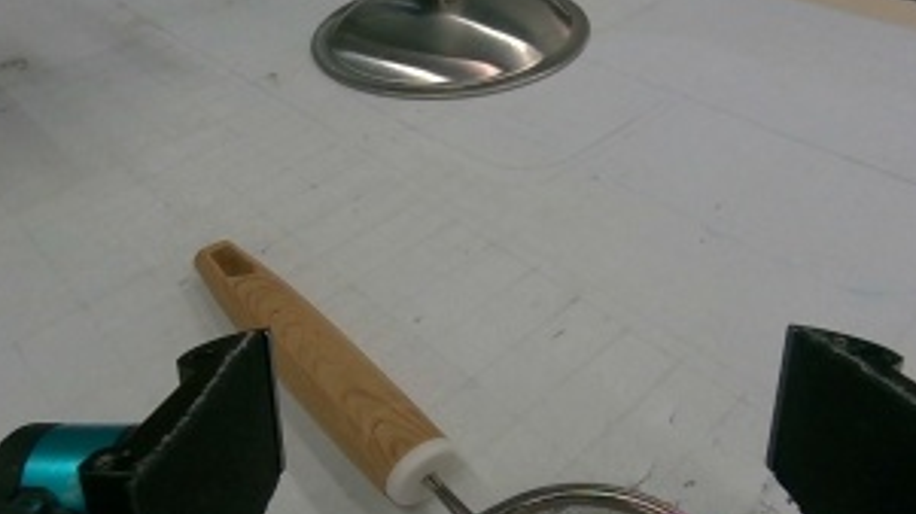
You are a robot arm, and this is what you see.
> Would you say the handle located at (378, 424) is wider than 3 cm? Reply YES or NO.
NO
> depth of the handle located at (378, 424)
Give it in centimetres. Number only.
15.7
